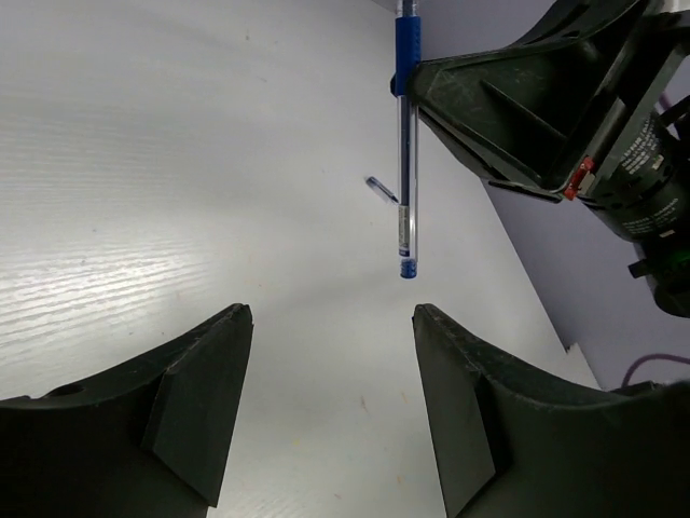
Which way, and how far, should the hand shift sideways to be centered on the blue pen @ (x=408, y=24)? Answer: Probably 0.029 m to the right.
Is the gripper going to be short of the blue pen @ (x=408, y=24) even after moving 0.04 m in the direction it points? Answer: yes
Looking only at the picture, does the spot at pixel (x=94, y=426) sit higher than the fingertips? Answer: No.
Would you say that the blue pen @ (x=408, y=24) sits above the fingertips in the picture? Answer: Yes.
